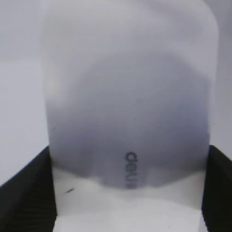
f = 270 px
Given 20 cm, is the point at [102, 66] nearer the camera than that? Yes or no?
yes
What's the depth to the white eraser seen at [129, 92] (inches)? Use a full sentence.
The distance between the lens and the white eraser seen at [129, 92] is 3.7 in.
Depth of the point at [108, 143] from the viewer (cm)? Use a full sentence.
From where the picture was taken, the point at [108, 143] is about 10.1 cm away.
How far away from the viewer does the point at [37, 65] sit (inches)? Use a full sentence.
The estimated depth of the point at [37, 65] from the camera is 10.7 in.
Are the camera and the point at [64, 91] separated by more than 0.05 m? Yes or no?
yes
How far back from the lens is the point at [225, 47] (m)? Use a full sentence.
The point at [225, 47] lies at roughly 0.296 m from the camera.
